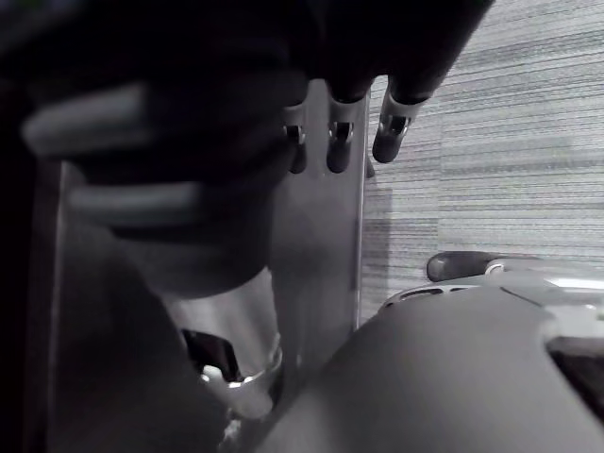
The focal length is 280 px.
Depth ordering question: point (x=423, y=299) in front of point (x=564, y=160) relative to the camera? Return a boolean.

true

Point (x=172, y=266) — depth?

~5.8 cm

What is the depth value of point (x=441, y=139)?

~60.5 cm

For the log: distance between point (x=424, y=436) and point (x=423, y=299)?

~7.1 cm

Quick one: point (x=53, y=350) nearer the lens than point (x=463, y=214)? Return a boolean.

true

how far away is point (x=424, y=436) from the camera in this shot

~7.6 cm

